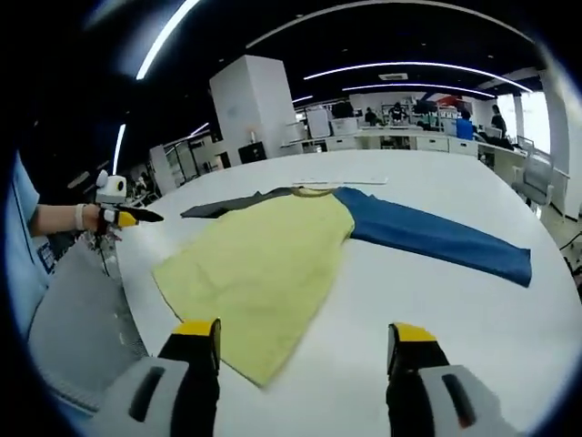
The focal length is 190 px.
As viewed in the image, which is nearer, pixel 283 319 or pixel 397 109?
pixel 283 319

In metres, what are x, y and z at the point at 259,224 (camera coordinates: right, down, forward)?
(-0.083, -0.018, 0.381)

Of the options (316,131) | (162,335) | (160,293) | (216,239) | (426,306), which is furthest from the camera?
(316,131)

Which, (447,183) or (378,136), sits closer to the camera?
(447,183)

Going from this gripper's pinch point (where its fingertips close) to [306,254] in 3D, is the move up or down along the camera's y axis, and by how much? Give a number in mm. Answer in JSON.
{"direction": "up", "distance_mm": 26}

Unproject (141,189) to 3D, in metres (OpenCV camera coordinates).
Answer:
(-4.481, -1.223, 3.904)

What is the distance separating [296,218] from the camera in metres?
0.37

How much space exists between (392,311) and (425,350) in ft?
0.33

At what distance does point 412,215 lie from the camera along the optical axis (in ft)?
0.97

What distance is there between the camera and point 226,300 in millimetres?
217

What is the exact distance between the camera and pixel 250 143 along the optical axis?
108.85 inches

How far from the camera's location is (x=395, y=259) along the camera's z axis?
22.2cm

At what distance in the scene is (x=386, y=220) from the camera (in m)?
0.30

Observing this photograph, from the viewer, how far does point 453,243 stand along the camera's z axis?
20.8cm

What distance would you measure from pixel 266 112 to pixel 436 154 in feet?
8.67

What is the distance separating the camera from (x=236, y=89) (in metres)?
2.32

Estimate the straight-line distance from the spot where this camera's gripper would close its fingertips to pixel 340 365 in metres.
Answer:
0.06

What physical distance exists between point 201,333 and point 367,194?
41.7cm

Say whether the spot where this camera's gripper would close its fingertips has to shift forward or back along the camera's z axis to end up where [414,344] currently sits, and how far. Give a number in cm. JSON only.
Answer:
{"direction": "back", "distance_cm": 5.6}

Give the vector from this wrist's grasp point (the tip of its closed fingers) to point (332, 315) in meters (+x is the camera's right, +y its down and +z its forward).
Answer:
(0.020, 0.026, 0.048)

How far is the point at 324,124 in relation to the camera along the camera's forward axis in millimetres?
2211

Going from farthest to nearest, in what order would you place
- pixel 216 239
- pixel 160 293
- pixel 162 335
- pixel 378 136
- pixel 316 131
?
1. pixel 316 131
2. pixel 378 136
3. pixel 216 239
4. pixel 160 293
5. pixel 162 335

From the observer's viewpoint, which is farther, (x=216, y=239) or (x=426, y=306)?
(x=216, y=239)

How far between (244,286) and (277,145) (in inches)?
118.53

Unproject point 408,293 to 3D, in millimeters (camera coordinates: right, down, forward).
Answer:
(114, 64, 172)

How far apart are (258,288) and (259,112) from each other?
9.678 feet

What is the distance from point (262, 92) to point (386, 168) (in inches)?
111.40
